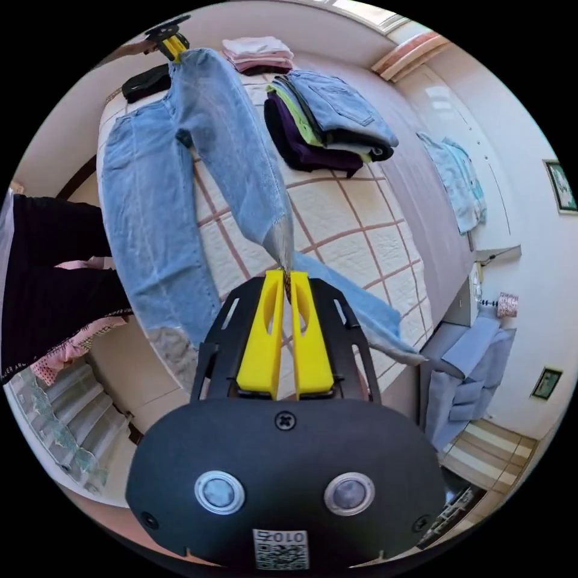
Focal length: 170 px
The surface at (192, 338) is at a depth of 33.1 centimetres.
Taking depth into account, the surface at (192, 338) and the surface at (406, 309) are 69.0 centimetres apart.
Looking through the camera, the surface at (321, 201) is about 39.8 centimetres away.
The direct distance between the surface at (175, 200) and the surface at (149, 264) works out to 15.4 centimetres.
Checking the surface at (175, 200) against the surface at (385, 164), the one with less depth is the surface at (175, 200).
From the viewpoint of this photo, the surface at (406, 309) is 54.3 centimetres away.
